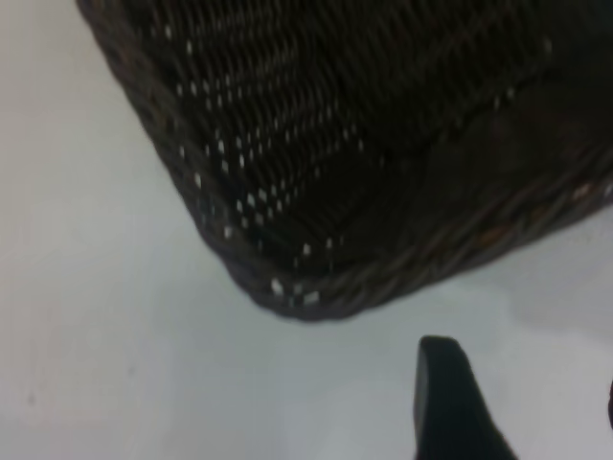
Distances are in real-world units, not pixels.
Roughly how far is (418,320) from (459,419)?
0.191 m

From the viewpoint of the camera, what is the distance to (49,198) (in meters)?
0.355

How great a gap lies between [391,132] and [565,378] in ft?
0.436

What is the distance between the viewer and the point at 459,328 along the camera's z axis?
274 millimetres

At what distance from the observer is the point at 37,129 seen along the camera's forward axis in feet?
1.141

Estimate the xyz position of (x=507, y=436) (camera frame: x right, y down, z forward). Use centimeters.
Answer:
(9.6, 9.4, 27.4)

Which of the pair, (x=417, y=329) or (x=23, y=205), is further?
(x=23, y=205)

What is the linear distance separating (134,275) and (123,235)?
0.080 ft

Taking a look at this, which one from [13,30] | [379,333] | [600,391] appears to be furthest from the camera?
[13,30]

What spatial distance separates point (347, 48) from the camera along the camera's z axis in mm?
258

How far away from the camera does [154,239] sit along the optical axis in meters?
0.331

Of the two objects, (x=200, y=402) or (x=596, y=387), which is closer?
(x=596, y=387)

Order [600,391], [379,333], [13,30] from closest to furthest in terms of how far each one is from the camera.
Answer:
[600,391], [379,333], [13,30]

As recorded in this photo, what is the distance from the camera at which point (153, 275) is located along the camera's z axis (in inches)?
13.23

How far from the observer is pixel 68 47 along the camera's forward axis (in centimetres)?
32.7

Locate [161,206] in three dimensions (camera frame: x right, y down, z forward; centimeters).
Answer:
(-7.8, -1.6, 32.5)

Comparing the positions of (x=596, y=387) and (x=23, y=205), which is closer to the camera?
(x=596, y=387)

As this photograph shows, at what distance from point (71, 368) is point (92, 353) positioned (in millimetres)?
22

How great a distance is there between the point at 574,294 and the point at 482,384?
0.059 m

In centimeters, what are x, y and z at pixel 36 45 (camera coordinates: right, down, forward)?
(-15.1, -10.8, 33.6)

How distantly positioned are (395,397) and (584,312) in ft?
0.319

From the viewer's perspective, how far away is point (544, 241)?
0.253 m

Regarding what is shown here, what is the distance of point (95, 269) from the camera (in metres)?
0.352
